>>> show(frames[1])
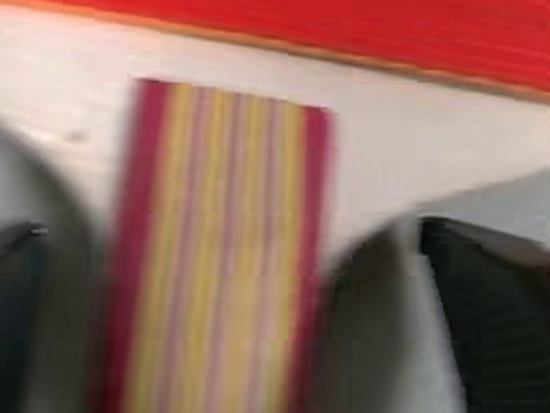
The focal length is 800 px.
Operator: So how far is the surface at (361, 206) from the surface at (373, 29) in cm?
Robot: 2.5 cm
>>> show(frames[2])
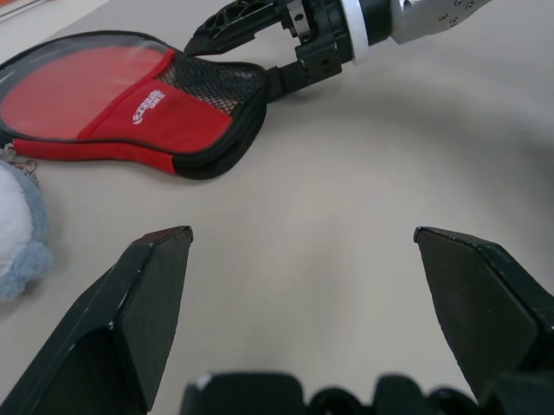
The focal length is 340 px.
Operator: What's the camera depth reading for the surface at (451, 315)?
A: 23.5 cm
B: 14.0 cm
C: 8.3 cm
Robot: C
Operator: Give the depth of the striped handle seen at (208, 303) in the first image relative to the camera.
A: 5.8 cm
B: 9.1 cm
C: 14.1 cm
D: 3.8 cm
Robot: B
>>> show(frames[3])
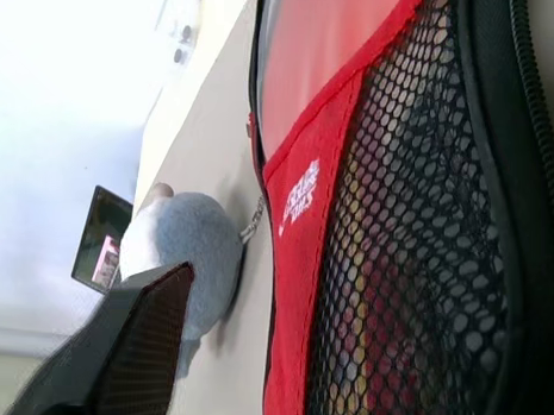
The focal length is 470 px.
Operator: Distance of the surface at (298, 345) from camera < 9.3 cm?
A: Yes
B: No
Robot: B
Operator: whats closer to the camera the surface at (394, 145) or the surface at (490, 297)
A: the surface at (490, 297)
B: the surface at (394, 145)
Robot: A
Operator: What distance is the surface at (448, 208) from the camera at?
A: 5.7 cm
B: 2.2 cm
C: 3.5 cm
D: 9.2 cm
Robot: D
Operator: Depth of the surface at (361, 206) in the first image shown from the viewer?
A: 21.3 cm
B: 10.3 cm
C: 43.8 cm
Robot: B
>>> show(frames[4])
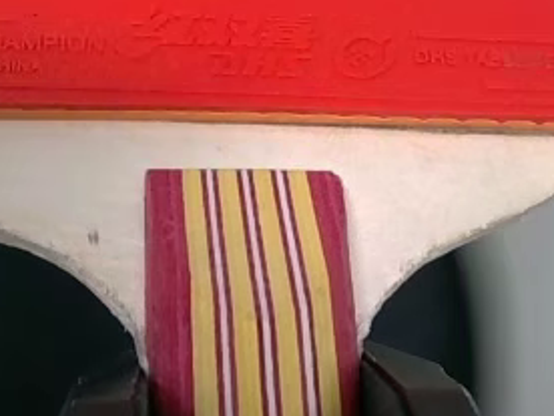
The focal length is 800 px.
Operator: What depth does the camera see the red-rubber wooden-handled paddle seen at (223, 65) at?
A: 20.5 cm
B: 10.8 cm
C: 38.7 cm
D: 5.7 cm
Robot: B
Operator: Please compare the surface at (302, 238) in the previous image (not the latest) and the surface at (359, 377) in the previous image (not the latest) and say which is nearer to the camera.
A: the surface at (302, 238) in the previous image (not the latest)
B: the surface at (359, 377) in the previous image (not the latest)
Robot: B
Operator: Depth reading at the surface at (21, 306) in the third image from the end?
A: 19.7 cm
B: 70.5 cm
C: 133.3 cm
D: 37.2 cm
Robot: A
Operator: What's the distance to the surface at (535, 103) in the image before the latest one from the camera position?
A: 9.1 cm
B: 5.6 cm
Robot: A
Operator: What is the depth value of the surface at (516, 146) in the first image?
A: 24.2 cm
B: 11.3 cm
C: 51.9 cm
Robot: B
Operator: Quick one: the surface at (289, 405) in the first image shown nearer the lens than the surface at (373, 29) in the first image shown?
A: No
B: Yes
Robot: B
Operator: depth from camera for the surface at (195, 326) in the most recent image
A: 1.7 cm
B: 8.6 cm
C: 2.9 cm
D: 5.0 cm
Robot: B
